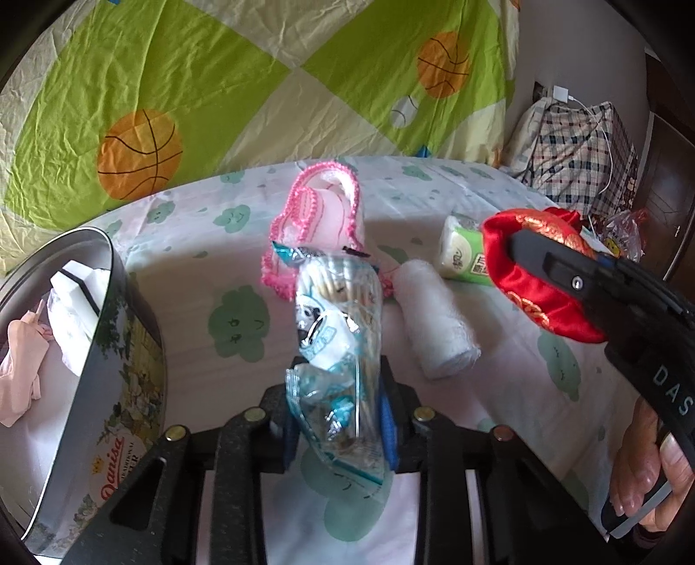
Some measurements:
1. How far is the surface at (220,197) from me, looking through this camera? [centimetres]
31.4 centimetres
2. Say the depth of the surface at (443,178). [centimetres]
39.4 centimetres
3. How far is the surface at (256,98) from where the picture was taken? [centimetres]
29.5 centimetres
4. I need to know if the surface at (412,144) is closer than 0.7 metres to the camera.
yes
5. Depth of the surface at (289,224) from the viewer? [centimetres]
16.2 centimetres
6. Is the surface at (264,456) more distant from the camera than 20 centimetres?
no
